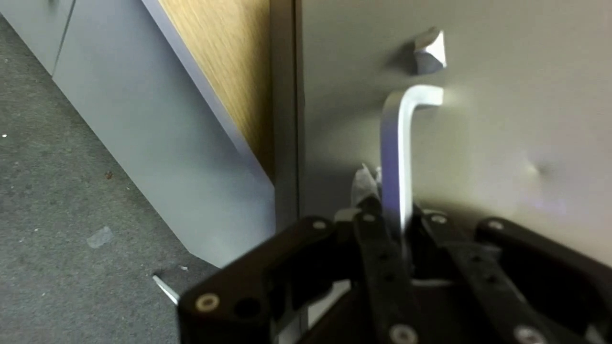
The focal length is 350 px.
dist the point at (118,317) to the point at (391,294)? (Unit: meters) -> approx. 1.175 meters
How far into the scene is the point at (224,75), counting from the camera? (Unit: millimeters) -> approx. 331 millimeters
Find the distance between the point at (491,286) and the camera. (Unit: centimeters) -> approx. 8.6 centimeters
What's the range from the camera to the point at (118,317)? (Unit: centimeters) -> approx. 102.5 centimeters
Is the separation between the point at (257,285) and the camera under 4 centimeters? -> no
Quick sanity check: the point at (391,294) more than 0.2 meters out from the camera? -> no
